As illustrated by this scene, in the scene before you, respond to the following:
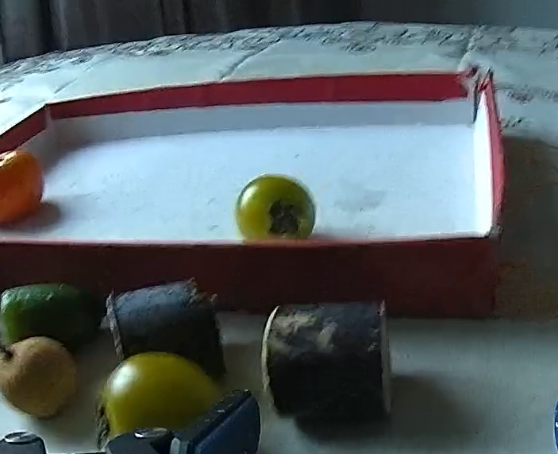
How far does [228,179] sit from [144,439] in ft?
0.799

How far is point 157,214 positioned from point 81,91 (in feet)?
1.095

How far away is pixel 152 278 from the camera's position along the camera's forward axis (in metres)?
0.224

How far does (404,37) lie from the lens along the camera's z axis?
0.596 m

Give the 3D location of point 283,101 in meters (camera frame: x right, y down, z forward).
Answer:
(0.001, -0.081, 0.380)

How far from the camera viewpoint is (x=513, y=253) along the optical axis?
239 millimetres

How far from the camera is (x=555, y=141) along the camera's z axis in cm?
33.2

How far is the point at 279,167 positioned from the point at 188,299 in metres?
0.159

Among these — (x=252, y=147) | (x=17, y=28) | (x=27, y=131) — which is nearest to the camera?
(x=252, y=147)

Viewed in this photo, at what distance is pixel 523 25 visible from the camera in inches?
43.96

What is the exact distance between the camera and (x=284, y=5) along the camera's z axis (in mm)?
1292

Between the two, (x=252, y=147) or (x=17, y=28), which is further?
(x=17, y=28)

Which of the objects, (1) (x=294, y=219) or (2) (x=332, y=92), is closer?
(1) (x=294, y=219)

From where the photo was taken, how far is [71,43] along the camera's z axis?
3.000 feet

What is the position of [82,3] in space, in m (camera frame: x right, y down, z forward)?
(-0.342, -0.366, 0.909)

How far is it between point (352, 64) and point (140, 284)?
36.0cm

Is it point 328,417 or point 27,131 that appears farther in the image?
point 27,131

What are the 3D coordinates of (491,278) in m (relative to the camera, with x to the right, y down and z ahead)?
(0.073, 0.018, 0.194)

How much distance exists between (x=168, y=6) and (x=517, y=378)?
101.8cm

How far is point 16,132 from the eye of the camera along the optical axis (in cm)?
39.4

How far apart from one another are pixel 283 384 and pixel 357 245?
0.185ft

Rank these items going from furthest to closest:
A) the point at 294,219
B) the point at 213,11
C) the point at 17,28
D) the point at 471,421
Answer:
the point at 213,11 > the point at 17,28 > the point at 294,219 > the point at 471,421

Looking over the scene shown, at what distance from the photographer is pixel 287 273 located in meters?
0.209
